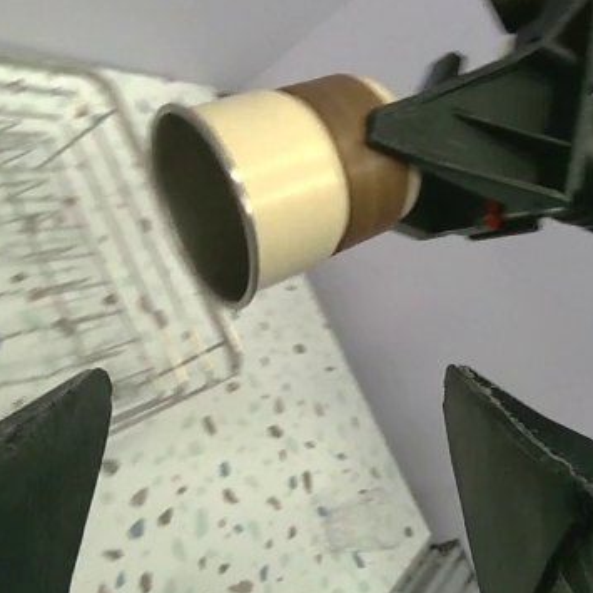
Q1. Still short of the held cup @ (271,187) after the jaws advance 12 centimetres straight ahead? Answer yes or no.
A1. No

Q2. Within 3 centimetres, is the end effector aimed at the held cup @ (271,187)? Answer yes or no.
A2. Yes

